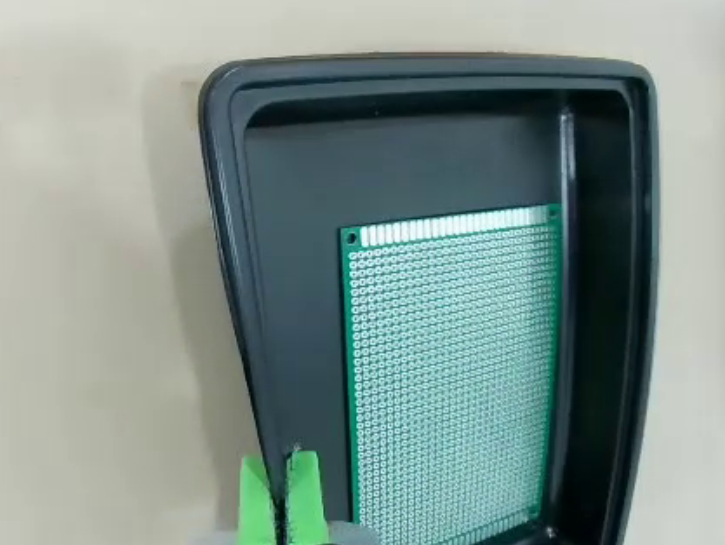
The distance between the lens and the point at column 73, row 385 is 6 in.
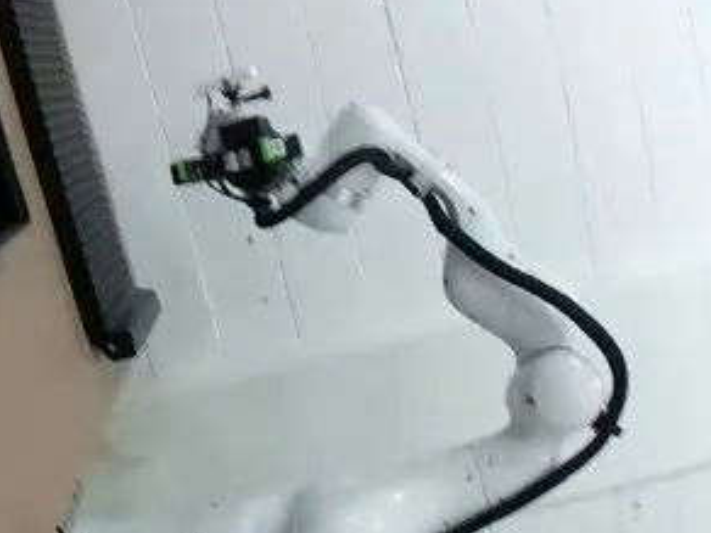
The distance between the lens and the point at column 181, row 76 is 78 in.
